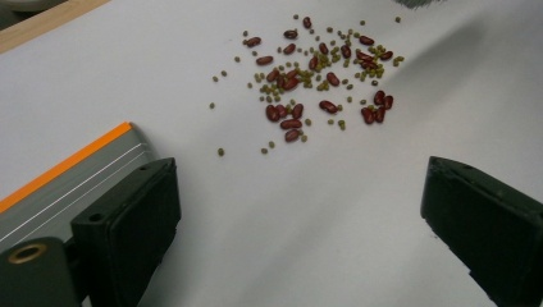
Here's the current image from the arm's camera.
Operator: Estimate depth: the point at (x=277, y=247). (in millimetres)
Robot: approx. 179 millimetres
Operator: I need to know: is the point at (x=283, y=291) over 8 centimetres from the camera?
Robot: yes
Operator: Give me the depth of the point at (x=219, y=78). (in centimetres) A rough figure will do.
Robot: approx. 26 centimetres
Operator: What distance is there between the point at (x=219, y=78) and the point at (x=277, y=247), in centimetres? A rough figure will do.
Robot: approx. 16 centimetres
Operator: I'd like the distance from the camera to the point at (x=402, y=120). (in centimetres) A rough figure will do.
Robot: approx. 22 centimetres
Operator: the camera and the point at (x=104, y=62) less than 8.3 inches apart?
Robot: no
